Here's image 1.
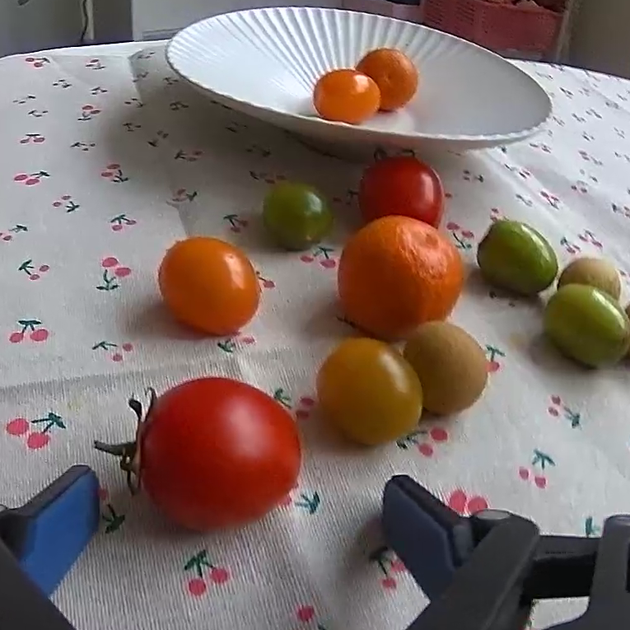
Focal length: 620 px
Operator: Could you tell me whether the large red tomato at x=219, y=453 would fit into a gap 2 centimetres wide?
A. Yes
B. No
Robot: B. No
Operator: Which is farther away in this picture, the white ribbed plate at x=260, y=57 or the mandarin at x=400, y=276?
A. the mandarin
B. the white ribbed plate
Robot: B. the white ribbed plate
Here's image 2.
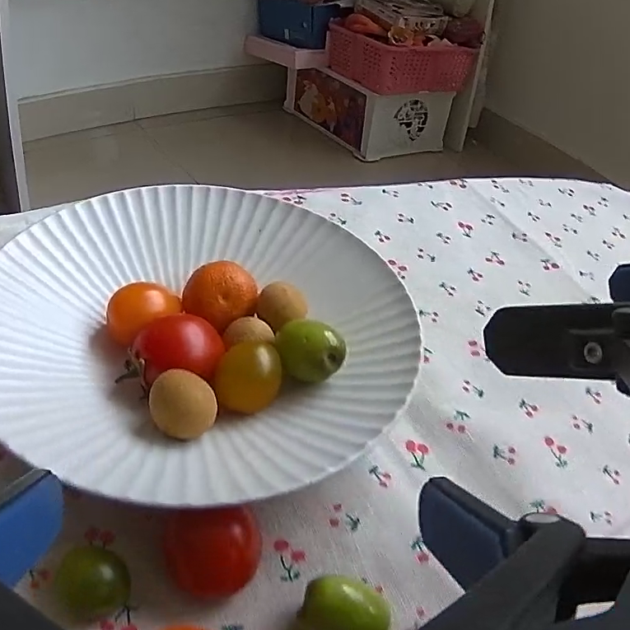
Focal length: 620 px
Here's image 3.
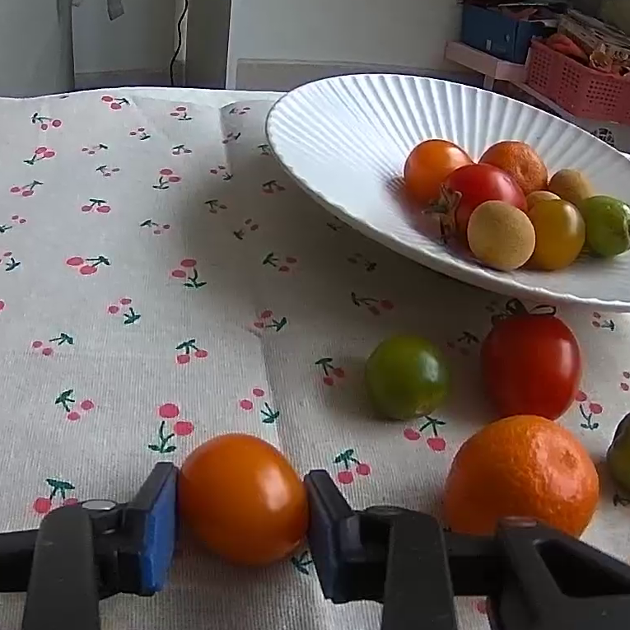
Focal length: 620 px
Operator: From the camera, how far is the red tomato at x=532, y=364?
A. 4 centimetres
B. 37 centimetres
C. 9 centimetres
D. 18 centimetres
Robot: D. 18 centimetres
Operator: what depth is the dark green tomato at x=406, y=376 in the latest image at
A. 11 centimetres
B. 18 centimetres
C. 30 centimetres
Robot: B. 18 centimetres
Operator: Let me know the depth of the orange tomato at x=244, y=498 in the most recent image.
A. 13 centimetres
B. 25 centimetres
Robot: A. 13 centimetres
